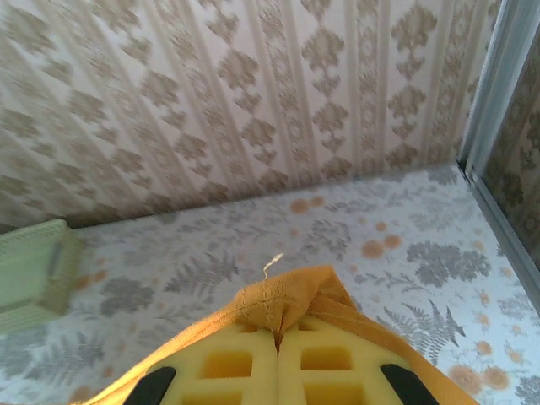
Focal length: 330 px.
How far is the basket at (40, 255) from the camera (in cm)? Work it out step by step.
Physical size ≈ 21.3 cm
Opposite edges: (41, 224), (41, 322)
Apparent size = 322 − 224 = 98 px
Depth = focal length × physical size ÷ apparent size = 330 × 21.3 ÷ 98 = 71.7 cm
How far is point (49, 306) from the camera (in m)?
0.63
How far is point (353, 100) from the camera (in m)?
0.60
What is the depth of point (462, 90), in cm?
59.0
